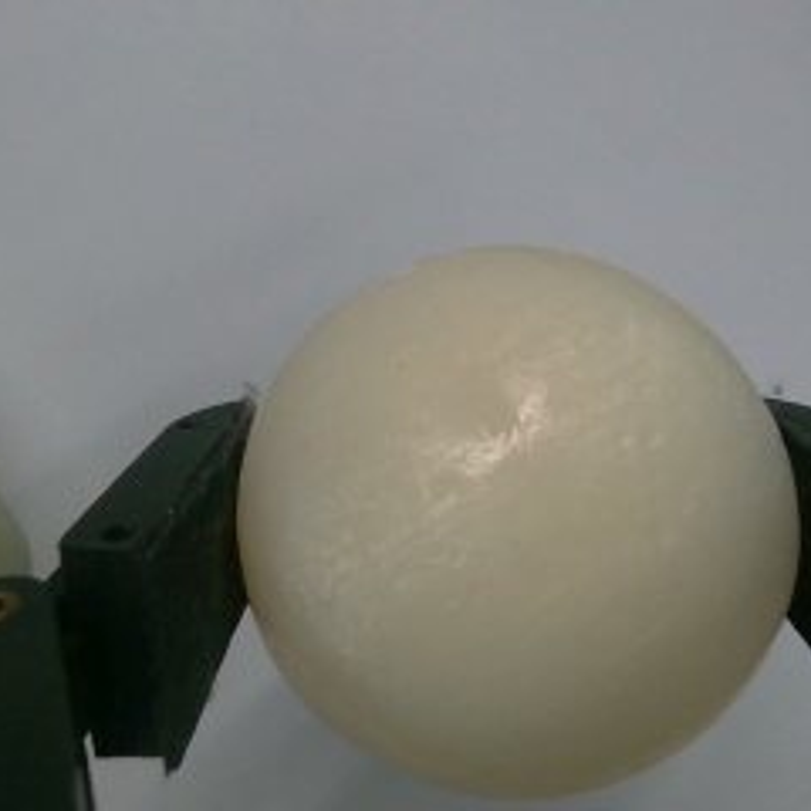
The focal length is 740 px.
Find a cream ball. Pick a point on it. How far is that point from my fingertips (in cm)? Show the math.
Where the fingertips would meet: pixel (488, 454), depth ~ 11.4 cm
Cream ball: pixel (518, 515), depth ~ 7.2 cm
Forward = object depth - fingertip depth = 7.2 - 11.4 = -4.2 cm
Right of the fingertips ~ 0.0 cm
Down from the fingertips ~ 0.3 cm
Total distance = sqrt(forward**2 + right**2 + down**2) = sqrt((-4.2)**2 + 0.0**2 + 0.3**2) = 4.2 cm
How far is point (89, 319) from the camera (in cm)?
19.8
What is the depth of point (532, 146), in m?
0.23
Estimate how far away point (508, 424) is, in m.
0.07
